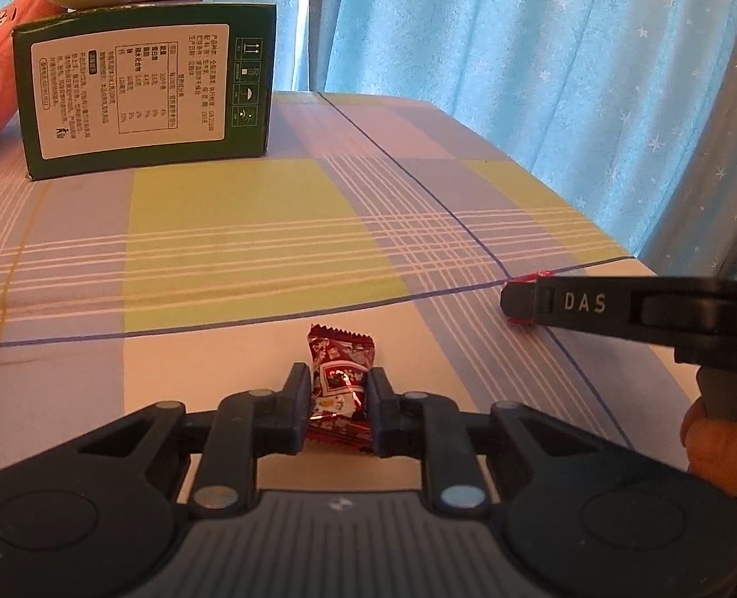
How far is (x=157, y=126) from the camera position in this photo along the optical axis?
27.1 centimetres

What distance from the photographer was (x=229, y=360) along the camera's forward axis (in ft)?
0.577

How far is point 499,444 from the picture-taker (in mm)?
87

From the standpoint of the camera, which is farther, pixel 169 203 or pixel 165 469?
pixel 169 203

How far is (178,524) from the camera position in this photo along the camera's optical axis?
0.174ft

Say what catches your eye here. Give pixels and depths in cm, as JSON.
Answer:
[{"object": "green box", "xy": [148, 92], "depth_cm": 25.1}, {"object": "checked tablecloth", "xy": [238, 234], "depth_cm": 24.2}, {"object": "dark red foil candy", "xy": [340, 389], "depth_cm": 14.6}]

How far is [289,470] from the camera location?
0.475ft

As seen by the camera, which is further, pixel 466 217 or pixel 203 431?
pixel 466 217

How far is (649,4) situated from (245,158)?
76.1 centimetres

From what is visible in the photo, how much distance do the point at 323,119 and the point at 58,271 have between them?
32.4cm

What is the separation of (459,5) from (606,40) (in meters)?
0.298

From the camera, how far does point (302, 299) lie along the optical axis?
0.213 m

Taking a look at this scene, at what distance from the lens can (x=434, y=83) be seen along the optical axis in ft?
1.974

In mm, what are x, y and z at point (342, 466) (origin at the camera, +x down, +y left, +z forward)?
(63, 9, 150)

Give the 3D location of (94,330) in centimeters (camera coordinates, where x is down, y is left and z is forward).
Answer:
(1.6, 12.8, 16.8)

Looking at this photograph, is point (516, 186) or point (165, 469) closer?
point (165, 469)

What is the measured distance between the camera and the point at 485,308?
23.5 centimetres

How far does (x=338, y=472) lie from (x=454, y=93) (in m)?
0.633
